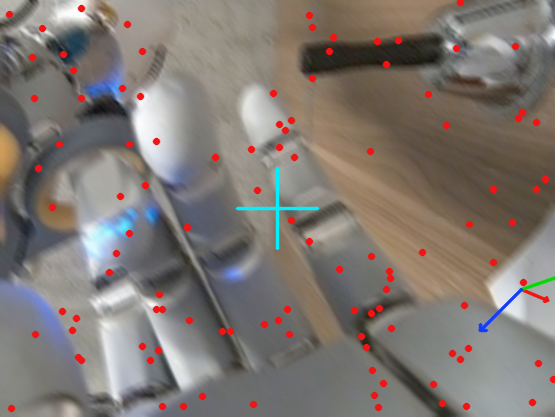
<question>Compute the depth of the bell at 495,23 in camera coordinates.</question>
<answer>Approximately 11.4 inches</answer>
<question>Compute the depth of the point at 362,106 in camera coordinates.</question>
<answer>Approximately 20.7 inches</answer>
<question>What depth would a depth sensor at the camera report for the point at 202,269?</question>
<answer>Approximately 4.5 inches</answer>
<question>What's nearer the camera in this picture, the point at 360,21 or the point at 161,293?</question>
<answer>The point at 161,293</answer>
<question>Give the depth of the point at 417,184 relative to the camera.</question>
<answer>Approximately 16.8 inches</answer>
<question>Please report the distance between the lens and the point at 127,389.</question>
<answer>Approximately 4.3 inches</answer>
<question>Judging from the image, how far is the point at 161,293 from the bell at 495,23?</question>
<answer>Approximately 9.8 inches</answer>
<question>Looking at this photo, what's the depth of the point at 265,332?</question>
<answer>Approximately 4.3 inches</answer>
